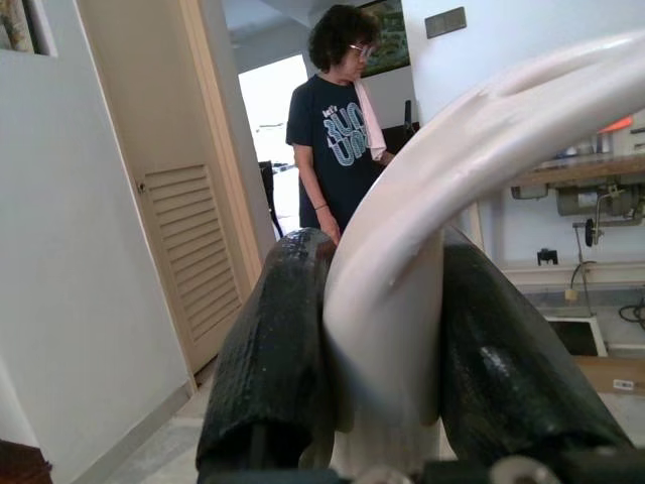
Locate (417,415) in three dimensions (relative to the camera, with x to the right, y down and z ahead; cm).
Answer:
(1.6, 3.0, 6.8)

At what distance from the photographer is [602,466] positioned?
0.226 ft

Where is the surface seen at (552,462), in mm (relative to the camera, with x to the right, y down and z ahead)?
(42, 40, 73)

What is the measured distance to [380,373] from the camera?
0.209 feet

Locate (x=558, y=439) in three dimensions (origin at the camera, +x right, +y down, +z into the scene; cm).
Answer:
(4.3, 3.7, 7.4)

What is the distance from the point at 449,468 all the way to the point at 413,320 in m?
0.032

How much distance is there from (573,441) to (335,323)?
0.050 m

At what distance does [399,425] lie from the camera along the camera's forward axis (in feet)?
0.223

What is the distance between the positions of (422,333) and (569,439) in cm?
3.8

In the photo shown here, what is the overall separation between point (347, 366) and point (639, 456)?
0.179 ft

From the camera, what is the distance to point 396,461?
0.237 feet

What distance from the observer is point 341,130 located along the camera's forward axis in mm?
1425

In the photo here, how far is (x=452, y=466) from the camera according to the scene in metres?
0.072

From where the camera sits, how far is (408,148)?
7.0 cm

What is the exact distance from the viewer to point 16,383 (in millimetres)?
1061

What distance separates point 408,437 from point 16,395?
133.0 centimetres

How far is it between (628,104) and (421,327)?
0.185 ft

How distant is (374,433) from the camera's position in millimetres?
69
